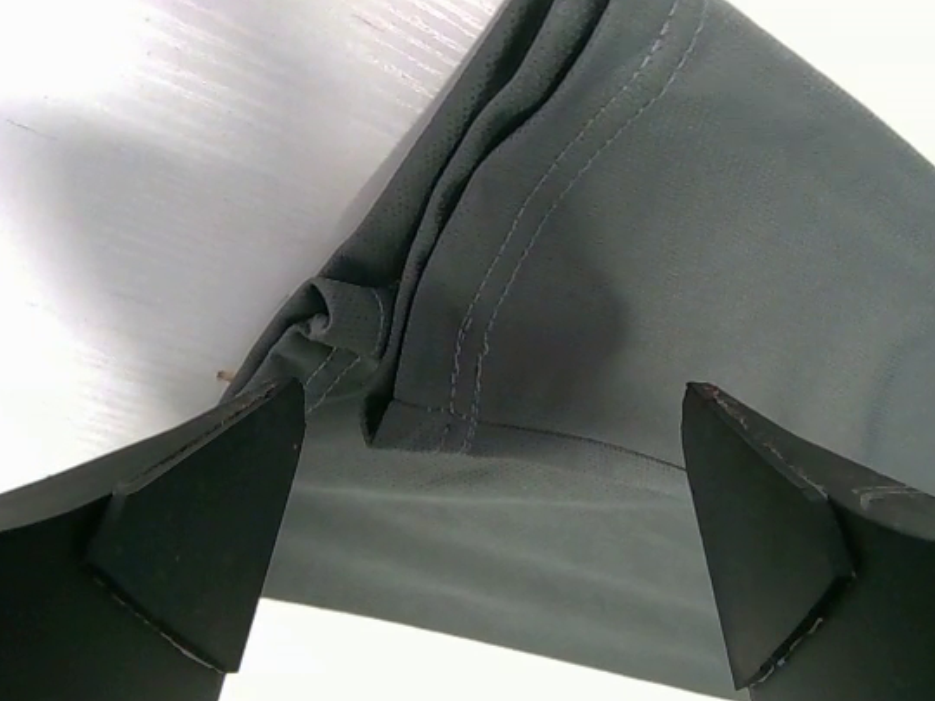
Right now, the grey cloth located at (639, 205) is 5.5 cm from the gripper tips.
